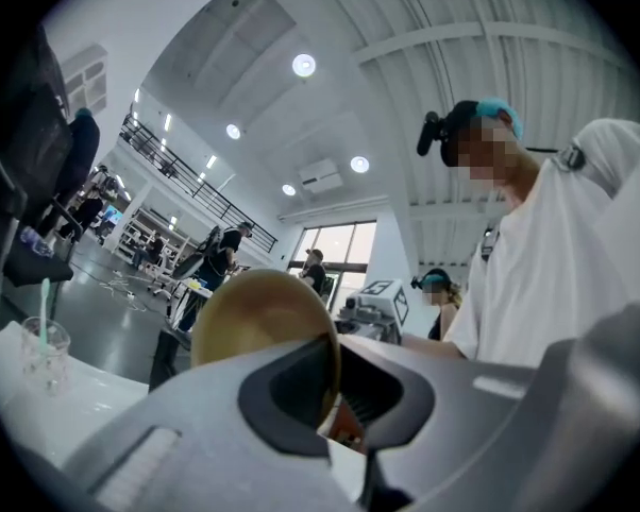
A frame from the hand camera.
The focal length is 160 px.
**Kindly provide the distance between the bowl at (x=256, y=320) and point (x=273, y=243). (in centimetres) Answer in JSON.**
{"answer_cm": 718}

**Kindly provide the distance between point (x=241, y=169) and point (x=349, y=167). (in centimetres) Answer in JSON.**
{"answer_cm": 408}

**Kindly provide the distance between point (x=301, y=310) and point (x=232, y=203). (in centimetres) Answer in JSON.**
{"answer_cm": 679}

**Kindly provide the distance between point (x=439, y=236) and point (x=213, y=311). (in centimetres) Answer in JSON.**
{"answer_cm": 328}

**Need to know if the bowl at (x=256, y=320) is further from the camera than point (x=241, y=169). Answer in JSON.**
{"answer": false}

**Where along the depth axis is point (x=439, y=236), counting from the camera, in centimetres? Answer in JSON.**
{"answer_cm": 248}

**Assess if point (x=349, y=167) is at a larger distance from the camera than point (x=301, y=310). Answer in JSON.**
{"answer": true}

